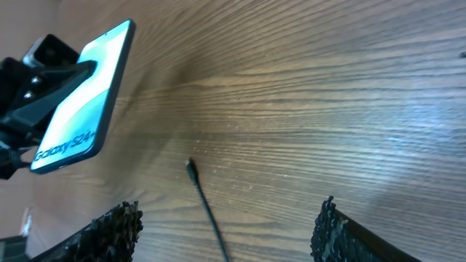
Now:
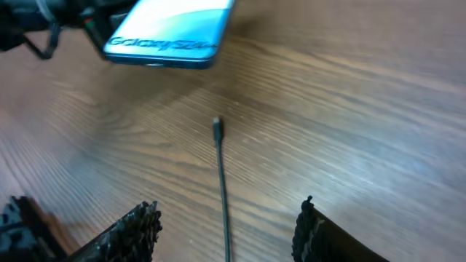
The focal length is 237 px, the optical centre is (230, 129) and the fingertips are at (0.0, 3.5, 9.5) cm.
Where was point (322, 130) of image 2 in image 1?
[273, 138]
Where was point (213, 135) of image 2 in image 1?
[189, 176]
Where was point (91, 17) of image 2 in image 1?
[33, 136]
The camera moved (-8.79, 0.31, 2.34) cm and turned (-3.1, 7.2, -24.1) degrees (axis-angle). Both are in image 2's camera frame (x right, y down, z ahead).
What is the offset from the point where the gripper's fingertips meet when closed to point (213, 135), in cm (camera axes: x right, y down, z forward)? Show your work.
Same point in image 1: (189, 176)
Lens distortion: small
Without the rotation = (189, 176) rotated by (3.1, -7.2, 24.1) degrees = (145, 137)
Shift in x = 145 - 213 = -68 px
Pixels from centre = 145 - 230 = -85 px
Depth = (focal length × move right - pixels from centre × move ahead) / shift = (237 × (-8.79) - (-85) × 2.34) / (-68) = (-2083.23 - (-198.9)) / (-68) = -1884.33 / (-68) = 27.7 cm
Right of the camera = (x - centre x) × depth / focal length = (213 - 230) × 27.7 / 237 = -2.0 cm
Down from the camera = (y - centre y) × depth / focal length = (135 - 129) × 27.7 / 237 = 0.7 cm
From the fingertips = (right, down, depth) - fingertips = (-2.0, 0.7, 27.7) - (0.0, 3.5, 9.5) = (-2.0, -2.8, 18.2) cm
Between the fingers? no
